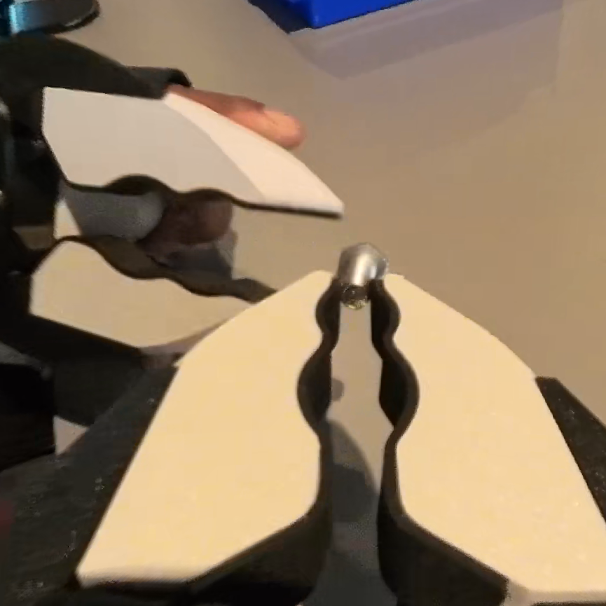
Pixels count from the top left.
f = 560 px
[request] Work out whether the smooth steel bolt at (361, 274) or pixel (477, 342) is the more distant one. Reply in plain English.
[reply] The more distant is the smooth steel bolt at (361, 274).
[request] If you stretched a string from pixel (361, 548) straight to the smooth steel bolt at (361, 274), how long would it be, in centimeters? Reply in plain English.
[reply] I'd say 11.6 cm.
[request] Tell me how far into the scene pixel (457, 403) sits, measured from the camera. Use centimeters. Reply in plain English.
[reply] That's 8.4 cm.
[request] what depth is pixel (49, 97) at
Use centimeters. Reply in plain English.
[reply] Close to 17.5 cm.
